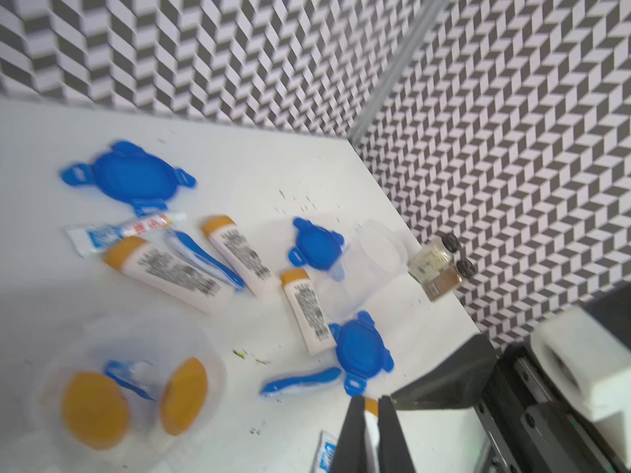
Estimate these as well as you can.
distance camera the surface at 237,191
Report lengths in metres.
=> 0.471
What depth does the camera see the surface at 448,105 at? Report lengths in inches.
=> 23.7
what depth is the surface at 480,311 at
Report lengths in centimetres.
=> 60.6
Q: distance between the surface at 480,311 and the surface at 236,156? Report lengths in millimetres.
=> 643
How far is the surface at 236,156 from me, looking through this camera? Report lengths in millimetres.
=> 522
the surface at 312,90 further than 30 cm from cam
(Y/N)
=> Y
